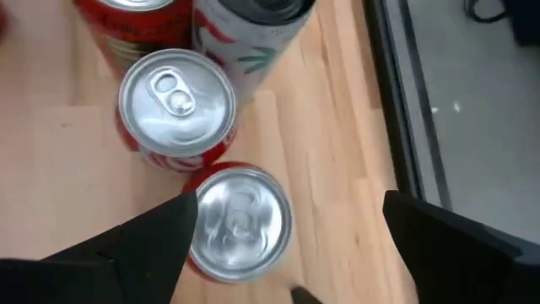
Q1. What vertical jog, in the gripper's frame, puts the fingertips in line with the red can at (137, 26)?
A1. Up: 68 mm.

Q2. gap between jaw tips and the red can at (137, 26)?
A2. Around 122 mm.

